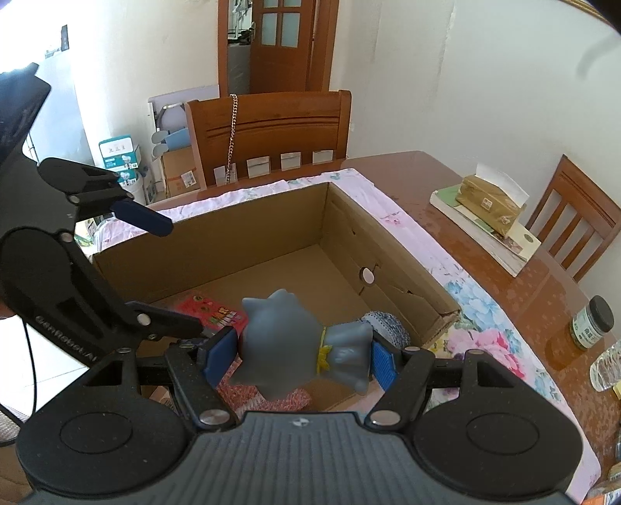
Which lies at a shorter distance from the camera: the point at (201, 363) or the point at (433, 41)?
the point at (201, 363)

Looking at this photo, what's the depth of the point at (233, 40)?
2.18 m

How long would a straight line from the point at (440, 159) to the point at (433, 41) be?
0.66 m

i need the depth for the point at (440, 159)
1.35 m

